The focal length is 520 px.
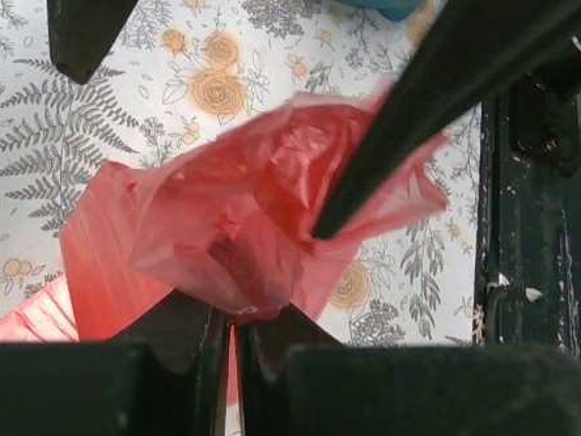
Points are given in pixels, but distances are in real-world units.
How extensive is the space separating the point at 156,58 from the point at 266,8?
115 mm

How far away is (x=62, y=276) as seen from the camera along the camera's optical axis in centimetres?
31.0

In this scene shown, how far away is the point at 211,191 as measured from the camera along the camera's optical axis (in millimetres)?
123

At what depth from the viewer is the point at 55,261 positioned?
0.313 metres

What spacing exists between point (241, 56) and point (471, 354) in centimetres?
40.6

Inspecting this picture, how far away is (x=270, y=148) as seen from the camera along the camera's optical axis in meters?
0.124

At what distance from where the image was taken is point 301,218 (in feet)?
0.391

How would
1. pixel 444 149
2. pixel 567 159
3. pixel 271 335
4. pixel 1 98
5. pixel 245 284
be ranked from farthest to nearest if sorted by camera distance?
pixel 567 159
pixel 444 149
pixel 1 98
pixel 245 284
pixel 271 335

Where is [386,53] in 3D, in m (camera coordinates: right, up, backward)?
(0.086, 0.150, -0.469)

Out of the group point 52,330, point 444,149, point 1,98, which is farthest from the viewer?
point 444,149

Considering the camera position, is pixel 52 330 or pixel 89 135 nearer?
pixel 52 330

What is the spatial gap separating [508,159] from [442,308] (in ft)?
0.542

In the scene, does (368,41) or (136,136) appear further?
(368,41)

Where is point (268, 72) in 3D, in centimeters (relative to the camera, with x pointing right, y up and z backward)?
(-1.8, 11.9, -41.7)

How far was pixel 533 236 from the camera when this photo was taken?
457mm

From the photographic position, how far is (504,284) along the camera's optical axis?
17.00 inches

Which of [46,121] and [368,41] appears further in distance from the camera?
[368,41]

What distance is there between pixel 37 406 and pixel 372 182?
0.079 metres

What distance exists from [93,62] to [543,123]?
1.527 ft

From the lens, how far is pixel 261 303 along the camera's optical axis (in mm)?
97

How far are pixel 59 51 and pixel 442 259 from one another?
0.354 meters

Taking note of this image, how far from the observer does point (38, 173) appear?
1.070 ft

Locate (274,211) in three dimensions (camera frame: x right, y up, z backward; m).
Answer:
(-0.004, 0.002, -0.120)
